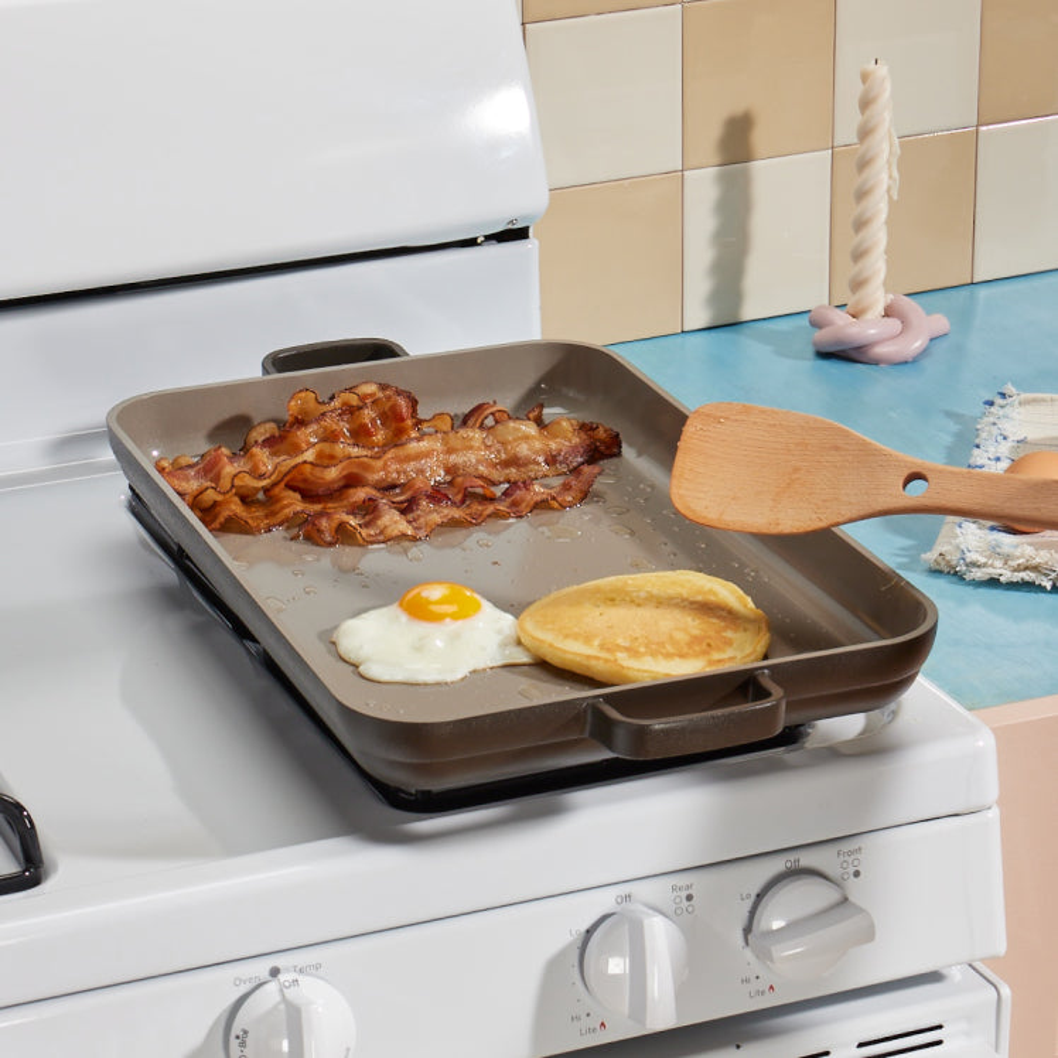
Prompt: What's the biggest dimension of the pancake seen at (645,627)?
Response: 10.3 centimetres or so.

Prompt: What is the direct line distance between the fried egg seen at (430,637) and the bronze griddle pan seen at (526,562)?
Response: Approximately 10.7 centimetres.

